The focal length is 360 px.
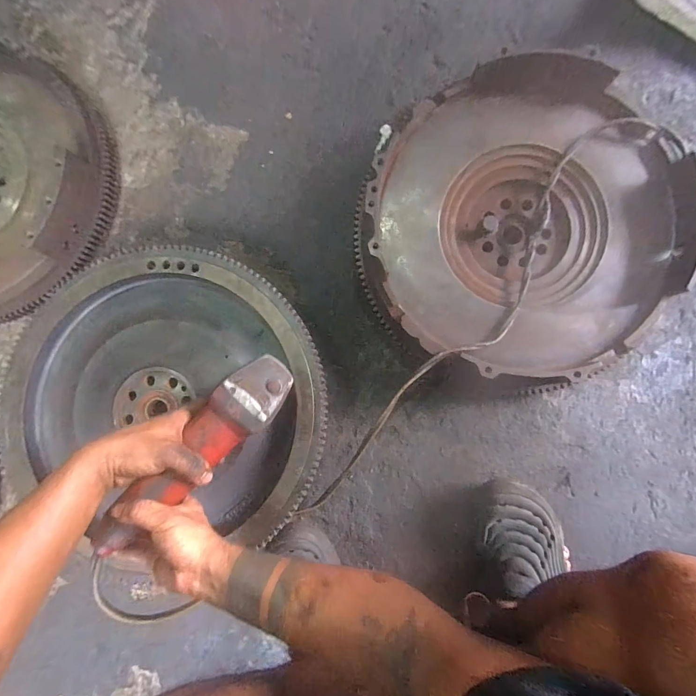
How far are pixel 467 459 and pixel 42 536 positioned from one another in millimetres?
535

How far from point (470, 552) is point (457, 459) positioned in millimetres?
138

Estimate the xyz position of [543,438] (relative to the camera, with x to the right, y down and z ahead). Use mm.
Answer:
(313, 147, 567)

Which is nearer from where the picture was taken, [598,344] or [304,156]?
[598,344]

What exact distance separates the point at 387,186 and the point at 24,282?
1.986 feet

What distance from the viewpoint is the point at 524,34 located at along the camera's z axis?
2.110 feet

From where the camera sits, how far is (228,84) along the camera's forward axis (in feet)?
2.145

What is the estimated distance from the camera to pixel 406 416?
1.919 feet

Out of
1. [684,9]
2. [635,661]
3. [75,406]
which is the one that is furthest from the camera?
[684,9]

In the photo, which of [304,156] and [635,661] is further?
[304,156]

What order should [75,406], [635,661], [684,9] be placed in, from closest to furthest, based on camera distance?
[635,661] < [75,406] < [684,9]

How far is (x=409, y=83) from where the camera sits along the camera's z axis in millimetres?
636

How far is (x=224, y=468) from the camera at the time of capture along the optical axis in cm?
50.3

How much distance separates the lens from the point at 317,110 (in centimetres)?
65.0

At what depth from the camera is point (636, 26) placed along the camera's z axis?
61.9 centimetres

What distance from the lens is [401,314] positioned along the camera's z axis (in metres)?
0.525

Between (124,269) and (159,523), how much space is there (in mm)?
381

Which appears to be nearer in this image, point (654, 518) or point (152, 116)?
point (654, 518)

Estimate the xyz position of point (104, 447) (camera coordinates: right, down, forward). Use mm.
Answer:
(-231, 95, 327)

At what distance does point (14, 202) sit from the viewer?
2.056ft

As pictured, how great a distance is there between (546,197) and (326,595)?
0.596 m

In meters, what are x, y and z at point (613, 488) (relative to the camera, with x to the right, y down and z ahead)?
(0.417, 0.223, 0.552)

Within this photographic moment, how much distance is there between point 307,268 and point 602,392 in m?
0.520
